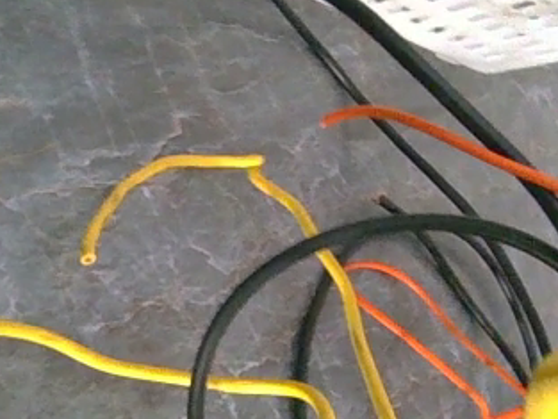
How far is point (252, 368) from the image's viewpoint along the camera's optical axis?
169mm

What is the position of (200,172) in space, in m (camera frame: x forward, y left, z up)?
(0.178, 0.020, 0.009)

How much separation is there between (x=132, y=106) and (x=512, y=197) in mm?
173

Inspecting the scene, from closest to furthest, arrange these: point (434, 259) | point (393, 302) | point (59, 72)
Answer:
point (59, 72) → point (393, 302) → point (434, 259)

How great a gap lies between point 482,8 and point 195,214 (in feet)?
0.367

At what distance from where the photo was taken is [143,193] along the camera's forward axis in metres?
0.163

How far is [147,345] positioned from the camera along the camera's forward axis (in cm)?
15.1

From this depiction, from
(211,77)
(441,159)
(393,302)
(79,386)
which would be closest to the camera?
(79,386)

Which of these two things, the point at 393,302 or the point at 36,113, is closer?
the point at 36,113

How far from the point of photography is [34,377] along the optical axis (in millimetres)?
131

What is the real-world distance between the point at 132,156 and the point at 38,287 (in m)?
0.042

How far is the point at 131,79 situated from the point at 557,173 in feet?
0.708

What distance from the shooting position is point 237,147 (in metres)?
0.190

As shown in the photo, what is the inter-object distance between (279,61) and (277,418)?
0.104 m

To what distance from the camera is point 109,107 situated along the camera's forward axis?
165 mm

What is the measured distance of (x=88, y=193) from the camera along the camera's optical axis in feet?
0.501

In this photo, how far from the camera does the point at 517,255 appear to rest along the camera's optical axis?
0.276 meters

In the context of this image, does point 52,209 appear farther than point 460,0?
No

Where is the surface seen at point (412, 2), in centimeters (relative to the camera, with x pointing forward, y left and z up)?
(22.0, -3.9, 6.1)

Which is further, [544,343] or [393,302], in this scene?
[544,343]

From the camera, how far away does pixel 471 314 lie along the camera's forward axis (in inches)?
9.54

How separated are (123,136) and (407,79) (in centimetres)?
12.9

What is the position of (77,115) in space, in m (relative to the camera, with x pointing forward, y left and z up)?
(0.157, 0.046, 0.022)
